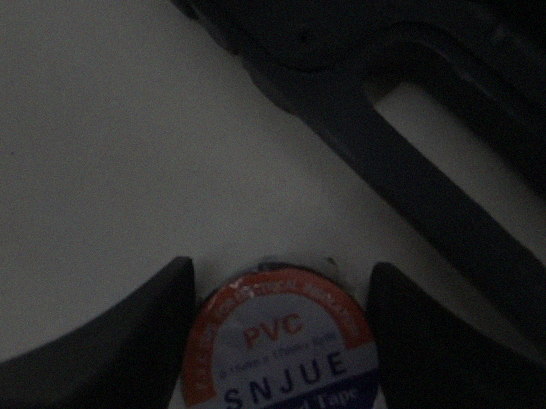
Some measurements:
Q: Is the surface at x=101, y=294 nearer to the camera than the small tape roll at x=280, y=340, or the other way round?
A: The small tape roll at x=280, y=340.
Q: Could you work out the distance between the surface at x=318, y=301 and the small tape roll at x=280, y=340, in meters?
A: Around 0.013 m.
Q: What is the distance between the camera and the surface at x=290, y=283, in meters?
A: Around 0.099 m.
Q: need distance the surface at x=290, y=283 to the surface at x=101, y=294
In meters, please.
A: Around 0.058 m.
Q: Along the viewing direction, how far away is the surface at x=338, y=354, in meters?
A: Around 0.098 m.
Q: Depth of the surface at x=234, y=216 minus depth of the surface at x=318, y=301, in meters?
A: Around 0.025 m.
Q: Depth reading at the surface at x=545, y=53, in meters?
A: Around 0.107 m.
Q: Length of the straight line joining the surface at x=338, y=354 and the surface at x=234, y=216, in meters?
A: Around 0.048 m.
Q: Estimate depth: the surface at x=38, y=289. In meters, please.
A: Around 0.122 m.
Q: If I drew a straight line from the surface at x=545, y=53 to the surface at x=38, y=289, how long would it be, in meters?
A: Around 0.151 m.
